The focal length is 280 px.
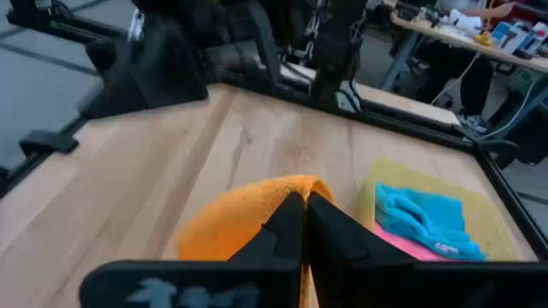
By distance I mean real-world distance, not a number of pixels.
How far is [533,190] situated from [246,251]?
284.1 cm

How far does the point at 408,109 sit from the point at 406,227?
0.423 m

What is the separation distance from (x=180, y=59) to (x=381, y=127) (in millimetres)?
496

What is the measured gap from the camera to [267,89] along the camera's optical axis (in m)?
0.574

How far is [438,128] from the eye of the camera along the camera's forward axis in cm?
62.6

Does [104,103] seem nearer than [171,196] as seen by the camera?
Yes

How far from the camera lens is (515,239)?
1.462ft

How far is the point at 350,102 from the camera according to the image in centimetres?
59.5

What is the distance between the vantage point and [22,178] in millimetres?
319

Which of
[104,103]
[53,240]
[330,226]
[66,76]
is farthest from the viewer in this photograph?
[66,76]

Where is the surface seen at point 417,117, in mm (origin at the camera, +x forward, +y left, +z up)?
(636, -329, 86)

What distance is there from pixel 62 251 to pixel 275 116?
0.374m

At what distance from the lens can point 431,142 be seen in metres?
0.602

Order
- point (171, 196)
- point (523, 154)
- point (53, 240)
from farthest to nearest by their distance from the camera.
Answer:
1. point (523, 154)
2. point (171, 196)
3. point (53, 240)

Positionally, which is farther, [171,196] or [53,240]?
[171,196]

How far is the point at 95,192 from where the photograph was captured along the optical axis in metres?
0.328

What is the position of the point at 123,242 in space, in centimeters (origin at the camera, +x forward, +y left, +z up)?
(29.5, 16.2, -9.4)

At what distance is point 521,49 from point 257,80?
209.9 centimetres

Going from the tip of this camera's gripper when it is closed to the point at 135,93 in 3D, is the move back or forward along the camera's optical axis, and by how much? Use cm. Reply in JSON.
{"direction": "forward", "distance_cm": 7.9}

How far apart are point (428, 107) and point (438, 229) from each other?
1.513 ft

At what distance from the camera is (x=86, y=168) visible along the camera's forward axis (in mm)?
348

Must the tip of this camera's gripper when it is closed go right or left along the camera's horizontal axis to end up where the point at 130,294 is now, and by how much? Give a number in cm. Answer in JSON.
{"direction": "left", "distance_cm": 2.9}

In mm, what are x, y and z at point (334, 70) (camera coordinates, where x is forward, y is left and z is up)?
(535, -116, 164)

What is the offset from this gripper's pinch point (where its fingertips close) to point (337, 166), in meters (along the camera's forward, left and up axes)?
(0.361, -0.097, -0.001)

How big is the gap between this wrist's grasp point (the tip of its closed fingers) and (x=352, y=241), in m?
0.045

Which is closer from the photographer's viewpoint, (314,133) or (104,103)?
(104,103)

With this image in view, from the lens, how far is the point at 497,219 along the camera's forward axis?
1.495ft
